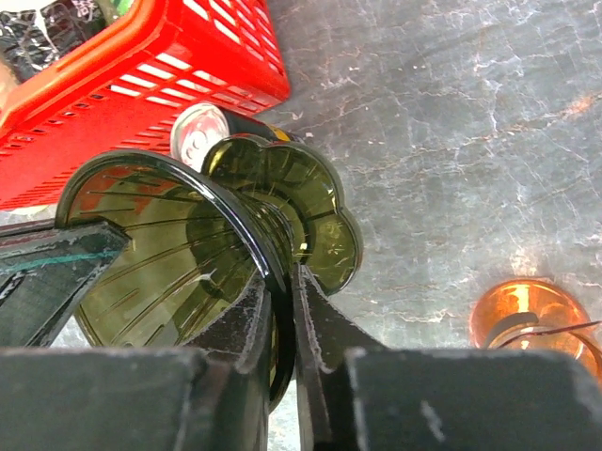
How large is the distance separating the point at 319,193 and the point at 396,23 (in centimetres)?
27.7

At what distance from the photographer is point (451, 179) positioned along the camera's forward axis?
36.5 centimetres

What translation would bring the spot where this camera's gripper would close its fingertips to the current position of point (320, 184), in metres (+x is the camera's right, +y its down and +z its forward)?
(0.015, -0.036, 0.027)

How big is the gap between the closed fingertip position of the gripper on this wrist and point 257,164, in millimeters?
56

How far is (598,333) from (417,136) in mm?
214

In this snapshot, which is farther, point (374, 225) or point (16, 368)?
point (374, 225)

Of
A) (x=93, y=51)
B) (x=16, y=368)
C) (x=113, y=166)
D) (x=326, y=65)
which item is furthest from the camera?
(x=326, y=65)

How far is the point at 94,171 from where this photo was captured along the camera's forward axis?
138 mm

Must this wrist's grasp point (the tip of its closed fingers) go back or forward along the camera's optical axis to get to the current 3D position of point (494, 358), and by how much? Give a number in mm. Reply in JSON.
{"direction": "back", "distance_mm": 115}

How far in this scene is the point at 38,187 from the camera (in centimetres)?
43.4

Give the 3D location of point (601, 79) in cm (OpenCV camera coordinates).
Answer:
(23.3, -11.4, 31.9)

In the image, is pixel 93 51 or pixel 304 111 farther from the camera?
pixel 304 111

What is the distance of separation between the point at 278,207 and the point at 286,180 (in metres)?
0.013

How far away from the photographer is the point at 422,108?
37.2 centimetres

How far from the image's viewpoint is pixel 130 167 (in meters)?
0.140

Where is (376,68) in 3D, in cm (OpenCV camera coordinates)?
(7.2, -15.0, 38.6)

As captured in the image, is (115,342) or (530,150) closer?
(115,342)

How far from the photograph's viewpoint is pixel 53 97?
225mm

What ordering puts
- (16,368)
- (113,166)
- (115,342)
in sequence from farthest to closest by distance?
(115,342) > (113,166) > (16,368)

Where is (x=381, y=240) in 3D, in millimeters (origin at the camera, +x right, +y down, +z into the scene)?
(77, 14, 392)

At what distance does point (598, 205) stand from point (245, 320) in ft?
1.115

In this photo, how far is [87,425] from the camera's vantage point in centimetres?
3.0

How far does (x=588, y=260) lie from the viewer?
0.327 m

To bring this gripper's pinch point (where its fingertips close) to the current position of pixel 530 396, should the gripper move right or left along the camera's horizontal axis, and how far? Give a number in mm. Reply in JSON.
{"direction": "right", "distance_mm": 25}

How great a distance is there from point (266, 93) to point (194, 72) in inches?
4.08

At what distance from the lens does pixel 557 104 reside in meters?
0.331

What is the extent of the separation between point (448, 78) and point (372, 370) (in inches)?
14.94
